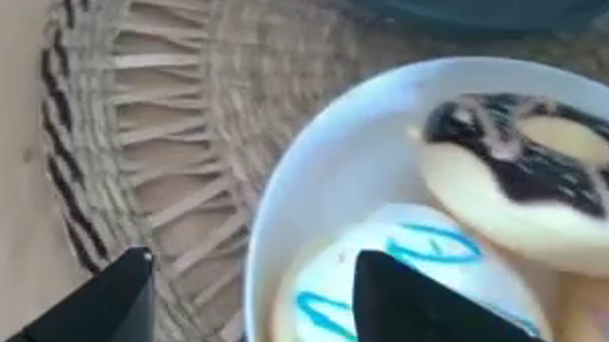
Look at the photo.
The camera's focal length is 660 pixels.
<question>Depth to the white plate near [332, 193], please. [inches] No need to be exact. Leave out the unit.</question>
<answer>9</answer>
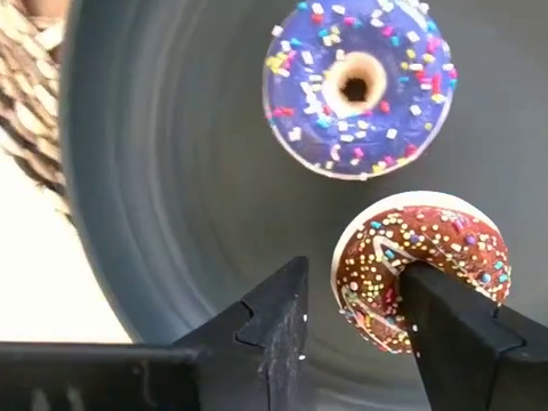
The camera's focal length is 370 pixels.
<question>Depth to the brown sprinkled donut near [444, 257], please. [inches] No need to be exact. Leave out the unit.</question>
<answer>3</answer>
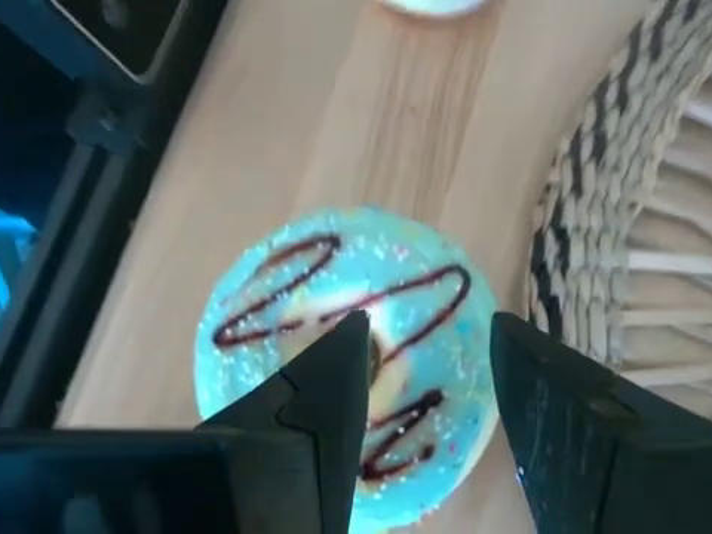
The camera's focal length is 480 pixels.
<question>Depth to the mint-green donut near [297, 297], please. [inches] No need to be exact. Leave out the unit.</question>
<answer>5</answer>
